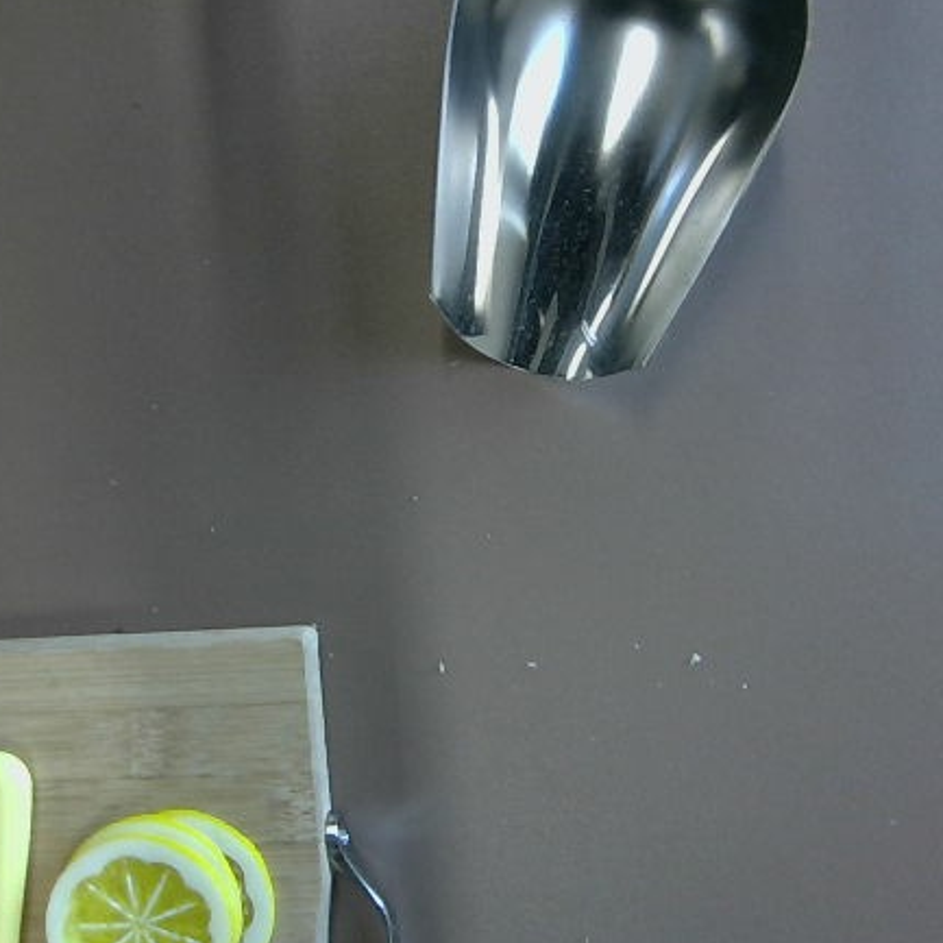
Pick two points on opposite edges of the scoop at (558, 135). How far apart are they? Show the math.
Physical size ≈ 9.2 cm
Opposite edges: (438, 127), (766, 149)
Size in pixels = √((766 - 438)² + (149 - 127)²) = 329 px
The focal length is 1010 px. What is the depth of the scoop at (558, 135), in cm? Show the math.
Depth = focal length · physical size / size in pixels = 1010 · 9.2 / 329 = 28.2 cm
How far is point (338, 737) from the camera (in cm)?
33.0
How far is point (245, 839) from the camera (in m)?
0.316
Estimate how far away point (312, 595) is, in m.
0.329
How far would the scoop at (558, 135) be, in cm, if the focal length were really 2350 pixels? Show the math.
Depth = focal length · physical size / size in pixels = 2350 · 9.2 / 329 = 65.7 cm
